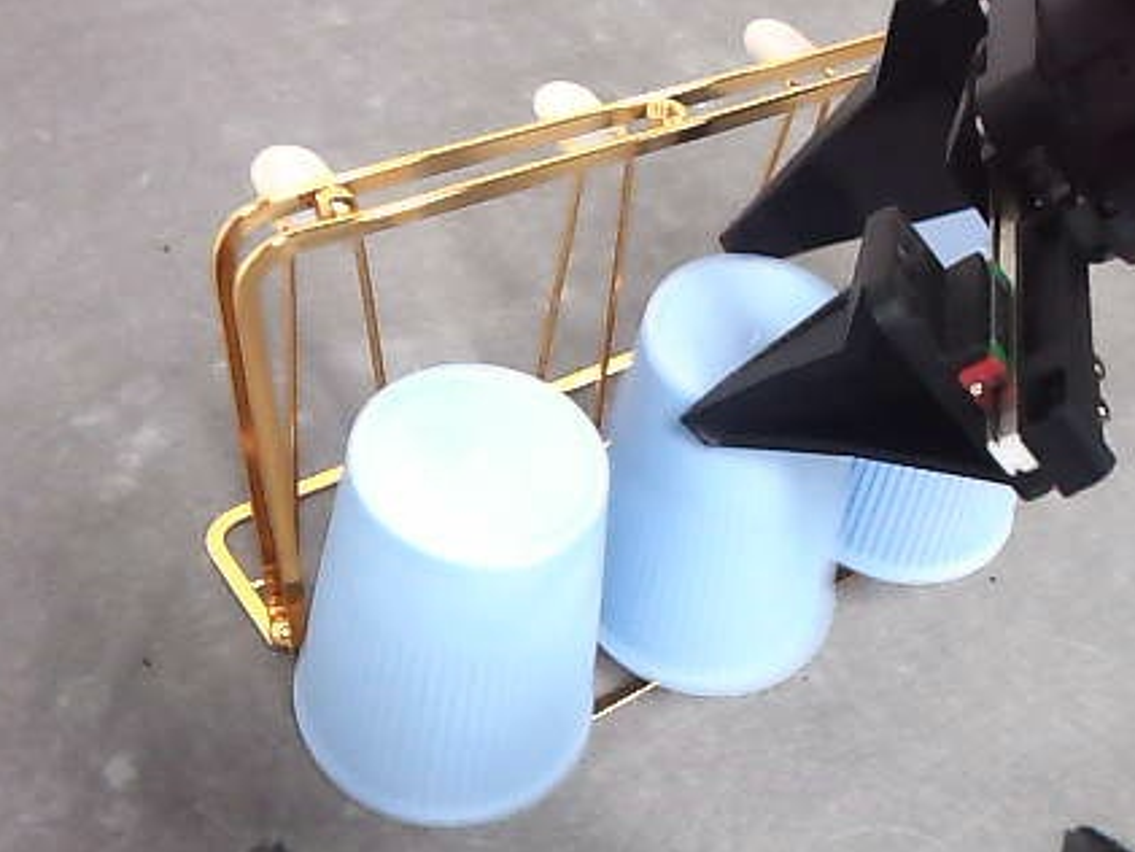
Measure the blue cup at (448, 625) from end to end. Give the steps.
Real span ≈ 11.8 cm
Endpoints: (434, 824), (467, 364)
Apparent span = √((467 − 434)² + (824 − 364)²) = 461 px
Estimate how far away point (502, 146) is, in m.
0.28
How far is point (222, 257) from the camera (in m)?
0.28
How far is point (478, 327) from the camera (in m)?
0.49
